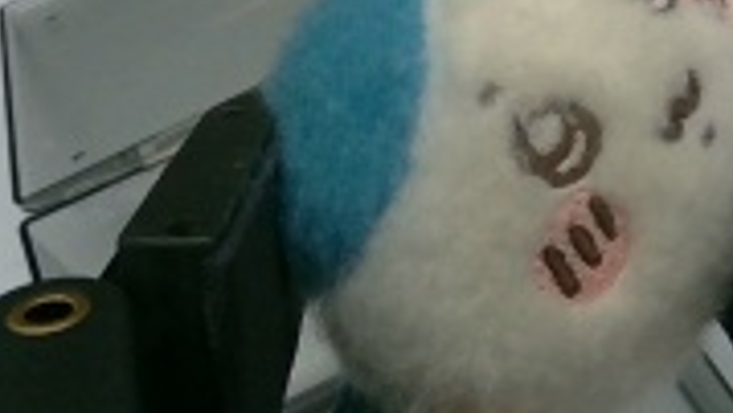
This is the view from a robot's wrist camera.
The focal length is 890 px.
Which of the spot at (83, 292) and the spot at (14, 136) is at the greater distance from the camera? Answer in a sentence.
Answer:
That's the spot at (14, 136).
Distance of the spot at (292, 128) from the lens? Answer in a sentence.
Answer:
The spot at (292, 128) sits about 8.5 centimetres away.
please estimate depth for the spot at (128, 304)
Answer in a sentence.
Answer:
I'd estimate 7.5 centimetres.
